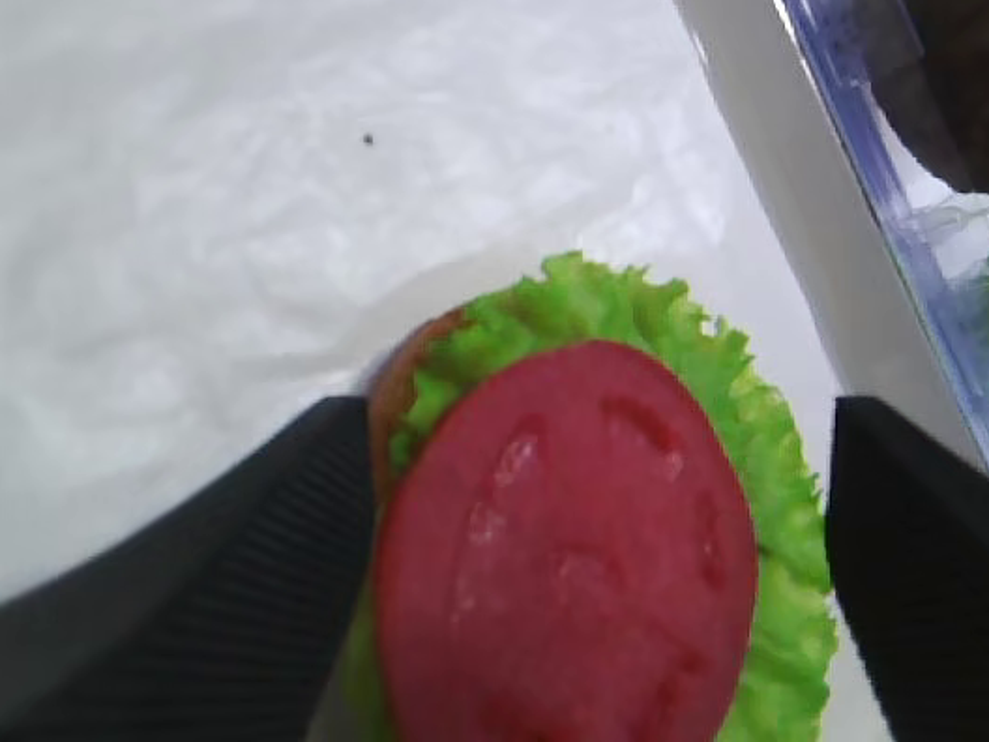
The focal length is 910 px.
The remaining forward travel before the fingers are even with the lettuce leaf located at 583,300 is 7 cm.
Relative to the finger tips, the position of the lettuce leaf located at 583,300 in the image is higher.
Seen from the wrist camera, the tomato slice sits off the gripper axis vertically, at 4 cm down.
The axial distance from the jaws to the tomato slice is 3 cm.
